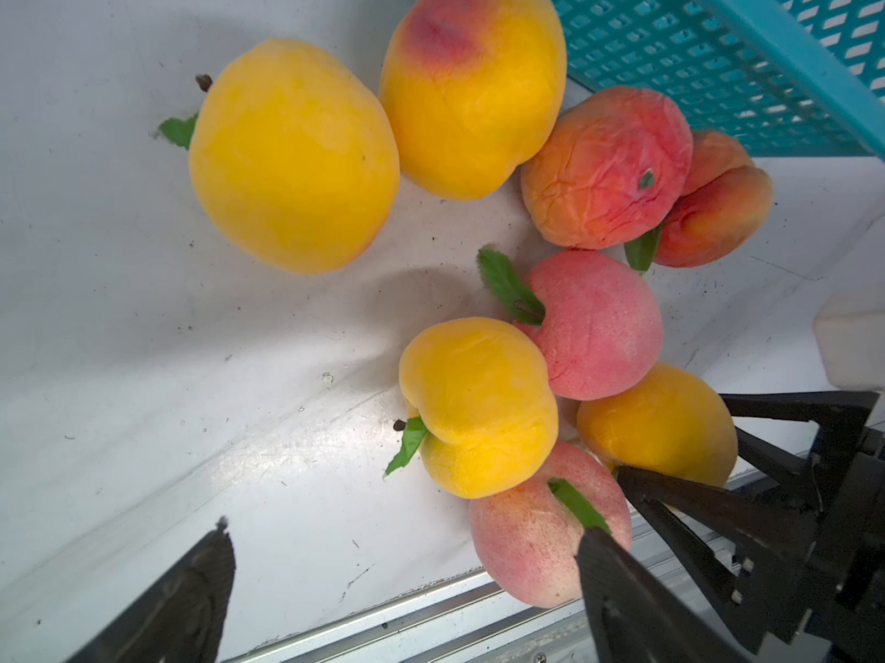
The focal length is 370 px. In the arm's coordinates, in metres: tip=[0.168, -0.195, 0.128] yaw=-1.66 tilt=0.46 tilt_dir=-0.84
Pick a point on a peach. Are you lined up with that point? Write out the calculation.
Peach: at (602, 180)
Where the gripper would land: (325, 402)
Error right in the image ≈ 0.110 m
Error up in the image ≈ 0.100 m
Image right, in the arm's axes = (cos(yaw), sin(yaw)) = (cos(-1.66), sin(-1.66)) = (-0.089, -0.996)
Image up, in the arm's axes = (-sin(yaw), cos(yaw)) = (0.996, -0.089)
Move = error right * image right + error up * image up = 0.110 * (-0.089, -0.996) + 0.100 * (0.996, -0.089) = (0.090, -0.118) m
Target = tip + move = (0.168, -0.195) + (0.090, -0.118) = (0.258, -0.313) m
Length of the move = sqrt(0.090^2 + (-0.118)^2) = 0.148 m
Lined up (within 0.02 m)? 0.148 >= 0.02, so no
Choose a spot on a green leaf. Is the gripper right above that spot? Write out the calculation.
Green leaf: at (503, 282)
Where the gripper would land: (325, 402)
Error right in the image ≈ 0.099 m
Error up in the image ≈ 0.059 m
Image right, in the arm's axes = (cos(yaw), sin(yaw)) = (cos(-1.66), sin(-1.66)) = (-0.089, -0.996)
Image up, in the arm's axes = (-sin(yaw), cos(yaw)) = (0.996, -0.089)
Move = error right * image right + error up * image up = 0.099 * (-0.089, -0.996) + 0.059 * (0.996, -0.089) = (0.050, -0.104) m
Target = tip + move = (0.168, -0.195) + (0.050, -0.104) = (0.218, -0.299) m
Length of the move = sqrt(0.050^2 + (-0.104)^2) = 0.115 m
Lined up (within 0.02 m)? 0.115 >= 0.02, so no
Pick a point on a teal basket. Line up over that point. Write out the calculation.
Teal basket: at (805, 88)
Where the gripper would land: (325, 402)
Error right in the image ≈ 0.161 m
Error up in the image ≈ 0.125 m
Image right, in the arm's axes = (cos(yaw), sin(yaw)) = (cos(-1.66), sin(-1.66)) = (-0.089, -0.996)
Image up, in the arm's axes = (-sin(yaw), cos(yaw)) = (0.996, -0.089)
Move = error right * image right + error up * image up = 0.161 * (-0.089, -0.996) + 0.125 * (0.996, -0.089) = (0.110, -0.171) m
Target = tip + move = (0.168, -0.195) + (0.110, -0.171) = (0.278, -0.366) m
Length of the move = sqrt(0.110^2 + (-0.171)^2) = 0.203 m
Lined up already (within 0.02 m)? 0.203 >= 0.02, so no
